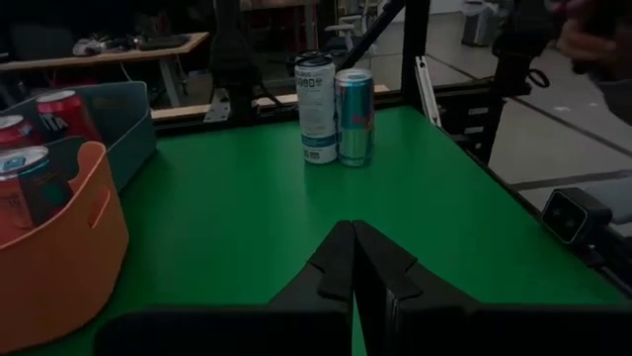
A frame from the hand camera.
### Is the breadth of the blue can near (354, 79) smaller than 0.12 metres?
Yes

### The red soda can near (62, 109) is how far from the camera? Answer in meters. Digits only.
0.489

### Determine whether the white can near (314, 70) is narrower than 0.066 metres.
Yes

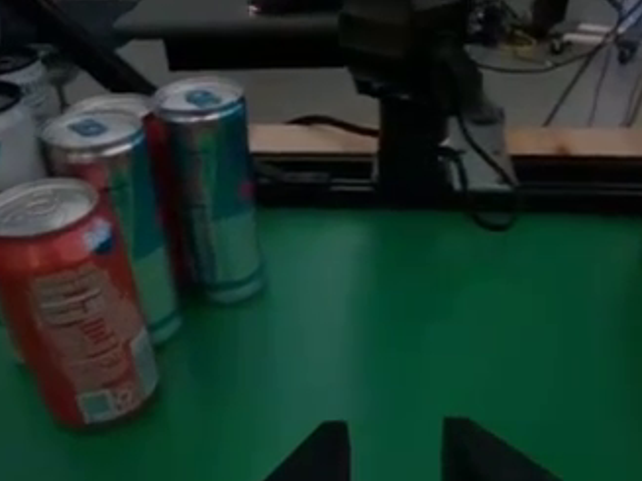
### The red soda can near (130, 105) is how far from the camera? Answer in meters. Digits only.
0.375

